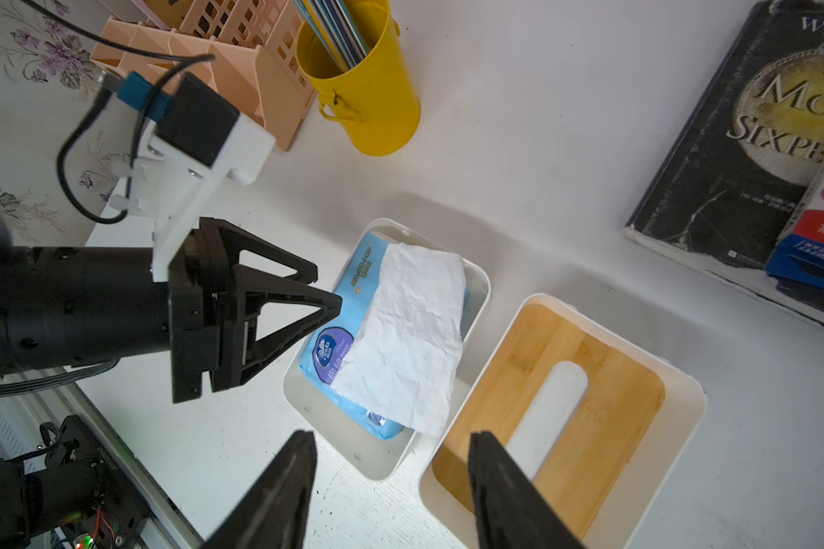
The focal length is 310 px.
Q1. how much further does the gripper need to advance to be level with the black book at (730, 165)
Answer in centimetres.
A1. 19.2 cm along the approach axis.

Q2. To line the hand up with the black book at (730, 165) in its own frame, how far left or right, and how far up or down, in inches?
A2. Move the gripper 10.6 in to the right and 2.0 in up.

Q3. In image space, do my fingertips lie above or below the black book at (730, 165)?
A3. The fingertips appear below the black book at (730, 165) in the image.

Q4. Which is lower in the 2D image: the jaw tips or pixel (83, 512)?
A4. Pixel (83, 512) is lower in the 2D image.

